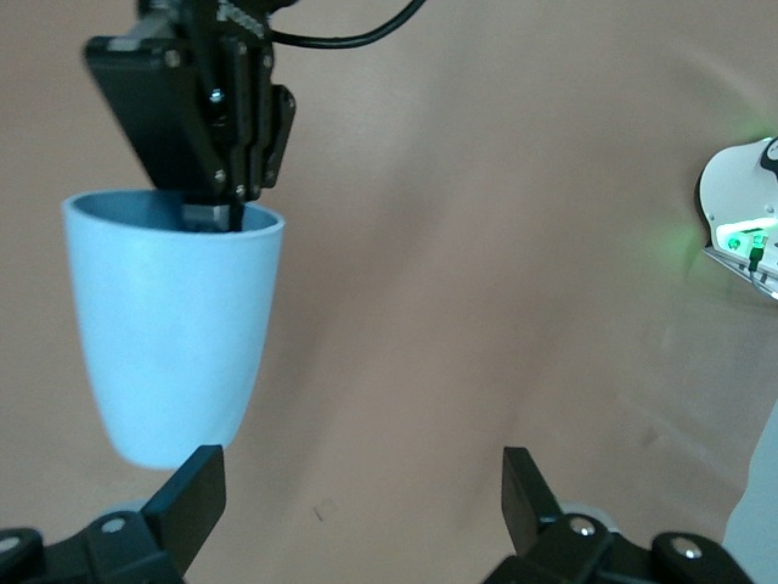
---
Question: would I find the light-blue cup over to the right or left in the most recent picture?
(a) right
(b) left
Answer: (b) left

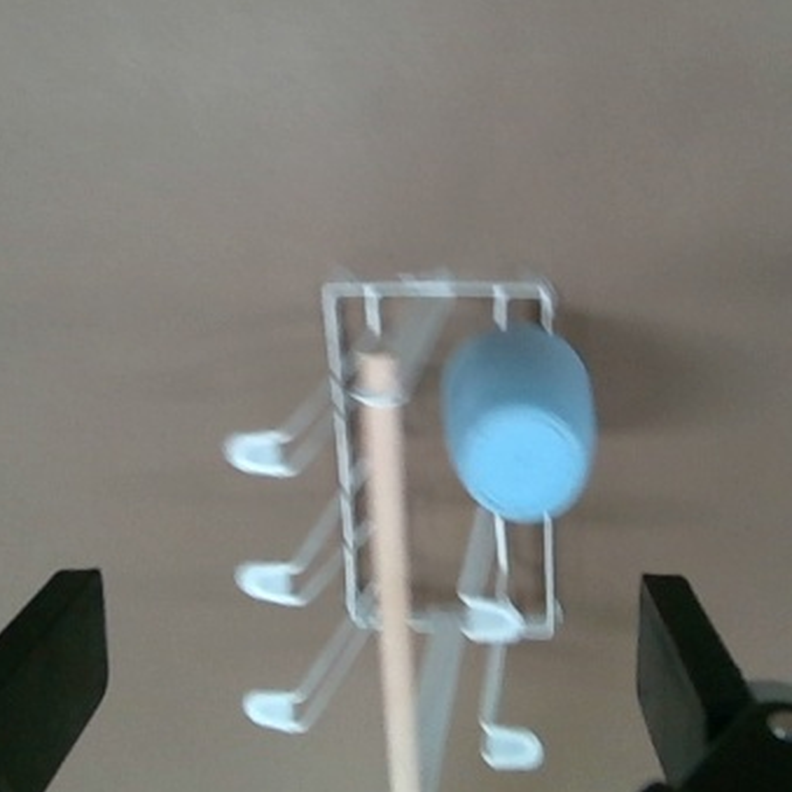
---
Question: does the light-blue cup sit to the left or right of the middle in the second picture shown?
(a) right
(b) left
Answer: (a) right

